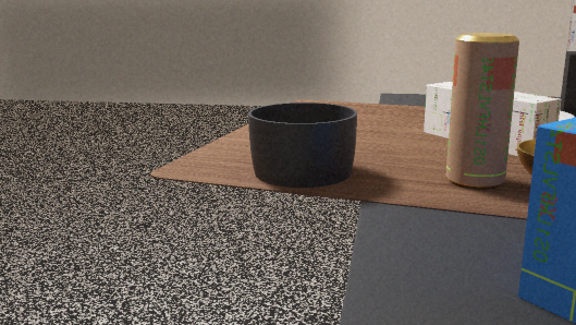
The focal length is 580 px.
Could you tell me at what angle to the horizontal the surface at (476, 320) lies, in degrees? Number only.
0
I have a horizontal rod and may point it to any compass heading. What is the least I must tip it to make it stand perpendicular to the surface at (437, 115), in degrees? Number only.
0
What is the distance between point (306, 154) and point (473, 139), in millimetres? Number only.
146
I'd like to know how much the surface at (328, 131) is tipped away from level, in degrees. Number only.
90
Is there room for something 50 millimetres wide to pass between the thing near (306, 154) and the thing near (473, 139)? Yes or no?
yes
